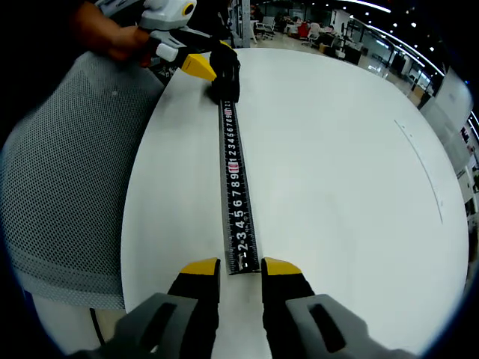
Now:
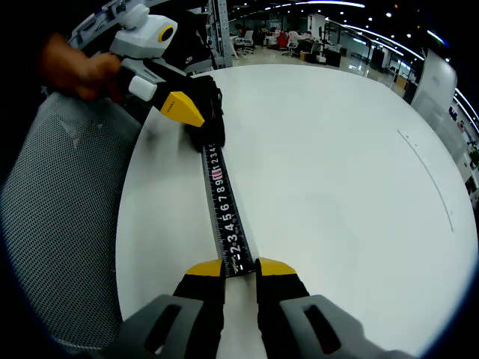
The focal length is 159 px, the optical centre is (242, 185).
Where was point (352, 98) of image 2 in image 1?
[356, 87]
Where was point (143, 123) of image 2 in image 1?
[166, 85]
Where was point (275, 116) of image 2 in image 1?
[282, 88]
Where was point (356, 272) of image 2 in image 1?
[340, 210]
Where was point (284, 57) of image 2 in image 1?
[303, 46]
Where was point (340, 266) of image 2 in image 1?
[325, 200]
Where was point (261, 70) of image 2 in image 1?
[276, 54]
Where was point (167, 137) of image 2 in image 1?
[189, 95]
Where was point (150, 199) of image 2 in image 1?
[171, 135]
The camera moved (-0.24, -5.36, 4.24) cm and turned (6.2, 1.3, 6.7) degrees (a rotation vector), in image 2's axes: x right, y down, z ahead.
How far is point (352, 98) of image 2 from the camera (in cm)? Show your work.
Same point in image 1: (356, 87)
Lens distortion: too large to triangulate
Estimated depth ≈ 30.4 cm
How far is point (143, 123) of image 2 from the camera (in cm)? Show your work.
Same point in image 1: (166, 85)
Lens distortion: too large to triangulate
Estimated depth ≈ 28.1 cm
